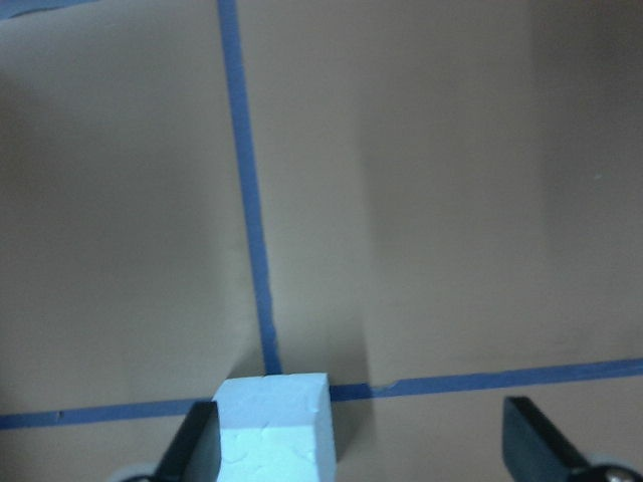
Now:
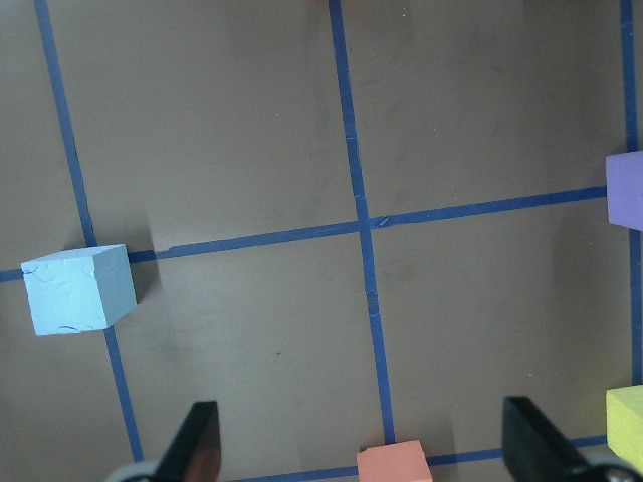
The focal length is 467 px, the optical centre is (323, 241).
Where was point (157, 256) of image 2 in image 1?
[374, 393]
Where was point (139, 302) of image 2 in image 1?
[339, 460]
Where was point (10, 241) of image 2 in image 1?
[151, 357]
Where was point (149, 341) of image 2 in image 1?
out of view
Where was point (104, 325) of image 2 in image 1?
out of view
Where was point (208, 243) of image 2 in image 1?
[458, 380]
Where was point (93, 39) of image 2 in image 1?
[305, 56]
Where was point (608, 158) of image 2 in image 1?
out of view
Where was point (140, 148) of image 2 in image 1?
[363, 228]
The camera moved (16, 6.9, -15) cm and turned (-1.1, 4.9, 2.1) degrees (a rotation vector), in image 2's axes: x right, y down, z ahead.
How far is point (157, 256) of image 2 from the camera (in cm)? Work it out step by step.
In image 1: (374, 393)
Lens distortion: small
Corrected for the turn = (374, 393) rotated by (1.1, -4.9, -2.1) degrees = (339, 381)
Shift in x = 339 - 157 = 182 px
Pixels from centre = 339 - 323 = 16 px
Depth = (focal length × move right - pixels from centre × move ahead) / shift = (467 × 16 - 16 × (-15)) / 182 = (7472 - (-240)) / 182 = 7712 / 182 = 42.4 cm
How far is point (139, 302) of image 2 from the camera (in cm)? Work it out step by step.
In image 1: (339, 460)
Lens distortion: small
Corrected for the turn = (339, 460) rotated by (1.1, -4.9, -2.1) degrees = (307, 449)
Shift in x = 307 - 139 = 168 px
Pixels from centre = 307 - 323 = -16 px
Depth = (focal length × move right - pixels from centre × move ahead) / shift = (467 × 16 - (-16) × (-15)) / 168 = (7472 - 240) / 168 = 7232 / 168 = 43.0 cm
